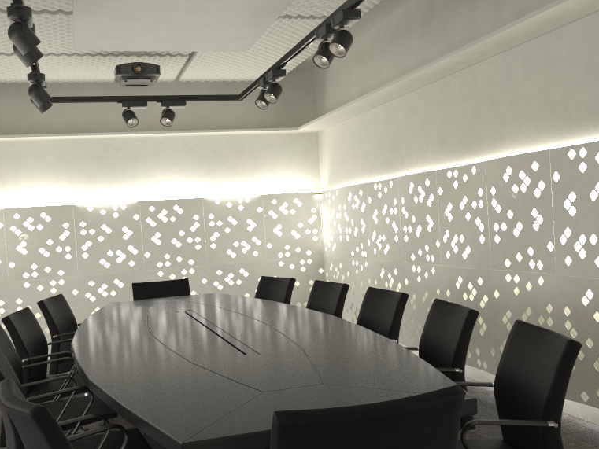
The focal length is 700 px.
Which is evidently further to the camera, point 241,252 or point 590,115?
point 241,252

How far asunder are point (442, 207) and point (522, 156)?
96 centimetres

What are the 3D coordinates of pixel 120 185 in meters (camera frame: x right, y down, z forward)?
(-1.70, -0.36, 6.59)

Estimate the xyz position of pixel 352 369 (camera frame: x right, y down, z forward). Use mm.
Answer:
(162, 447, 2132)

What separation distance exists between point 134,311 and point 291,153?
3404mm

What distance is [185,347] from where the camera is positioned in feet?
8.90

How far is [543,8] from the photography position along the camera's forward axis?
10.8 feet

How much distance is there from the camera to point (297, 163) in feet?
23.4

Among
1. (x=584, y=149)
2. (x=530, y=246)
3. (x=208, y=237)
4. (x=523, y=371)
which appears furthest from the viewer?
(x=208, y=237)

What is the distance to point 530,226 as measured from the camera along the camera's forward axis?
12.6 feet

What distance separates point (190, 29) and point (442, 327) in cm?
200

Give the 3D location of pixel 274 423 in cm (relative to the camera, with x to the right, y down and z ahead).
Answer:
(-5, 39, 135)

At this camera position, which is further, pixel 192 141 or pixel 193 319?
pixel 192 141

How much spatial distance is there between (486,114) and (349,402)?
295 cm

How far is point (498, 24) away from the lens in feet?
13.5

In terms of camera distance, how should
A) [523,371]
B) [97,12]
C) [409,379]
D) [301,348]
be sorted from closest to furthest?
[409,379], [523,371], [301,348], [97,12]

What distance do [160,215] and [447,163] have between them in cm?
306

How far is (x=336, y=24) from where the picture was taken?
3267 mm

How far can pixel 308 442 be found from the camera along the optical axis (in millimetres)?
1355

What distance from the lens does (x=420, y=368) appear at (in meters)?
2.09

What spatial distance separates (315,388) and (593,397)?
6.94 feet

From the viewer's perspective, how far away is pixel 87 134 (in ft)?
20.6

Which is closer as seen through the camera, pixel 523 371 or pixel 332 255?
pixel 523 371
